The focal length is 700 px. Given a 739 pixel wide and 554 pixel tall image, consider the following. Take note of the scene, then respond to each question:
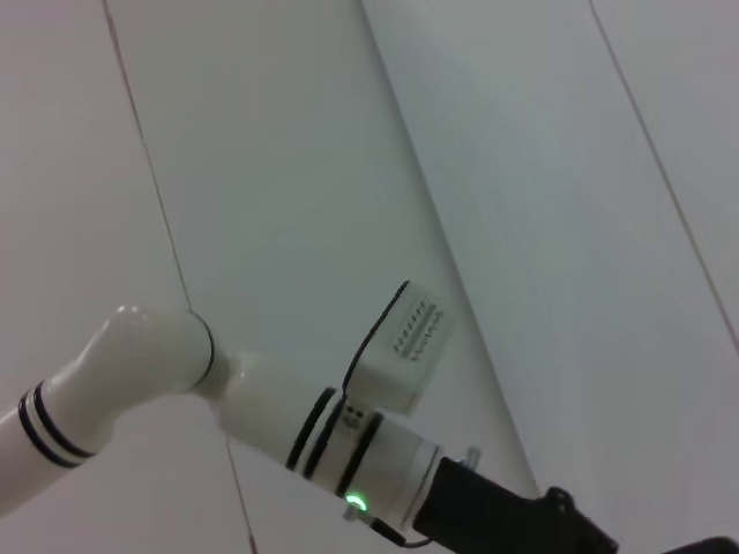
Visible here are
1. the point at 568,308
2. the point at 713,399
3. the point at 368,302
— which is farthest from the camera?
the point at 368,302

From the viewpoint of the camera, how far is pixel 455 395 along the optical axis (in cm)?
94.3

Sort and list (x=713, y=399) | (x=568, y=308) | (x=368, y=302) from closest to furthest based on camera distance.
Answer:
(x=713, y=399) → (x=568, y=308) → (x=368, y=302)

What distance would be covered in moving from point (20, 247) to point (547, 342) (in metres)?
0.648

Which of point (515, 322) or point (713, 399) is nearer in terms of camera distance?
point (713, 399)

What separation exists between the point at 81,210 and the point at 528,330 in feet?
1.899

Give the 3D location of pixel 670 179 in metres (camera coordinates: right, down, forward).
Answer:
(0.262, -0.089, 0.630)

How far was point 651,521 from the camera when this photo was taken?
2.391ft

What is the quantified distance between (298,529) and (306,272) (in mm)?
323

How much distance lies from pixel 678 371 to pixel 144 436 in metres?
0.597

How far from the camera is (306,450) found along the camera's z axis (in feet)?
1.562

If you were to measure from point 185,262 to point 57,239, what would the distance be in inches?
6.08

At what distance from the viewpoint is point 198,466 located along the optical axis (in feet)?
2.778

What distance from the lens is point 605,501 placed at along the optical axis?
790mm

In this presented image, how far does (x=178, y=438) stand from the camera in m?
0.849

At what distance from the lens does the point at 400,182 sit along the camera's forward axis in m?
1.001

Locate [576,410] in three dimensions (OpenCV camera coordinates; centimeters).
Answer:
(22.9, 15.0, 80.5)

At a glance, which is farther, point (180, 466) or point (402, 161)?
point (402, 161)

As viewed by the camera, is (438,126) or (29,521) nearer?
(29,521)

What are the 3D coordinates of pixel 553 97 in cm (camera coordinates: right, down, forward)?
(18.6, -19.2, 74.3)

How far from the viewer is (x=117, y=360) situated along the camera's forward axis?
1.520 feet

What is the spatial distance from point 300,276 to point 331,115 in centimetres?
24.3

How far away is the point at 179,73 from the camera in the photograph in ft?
3.161
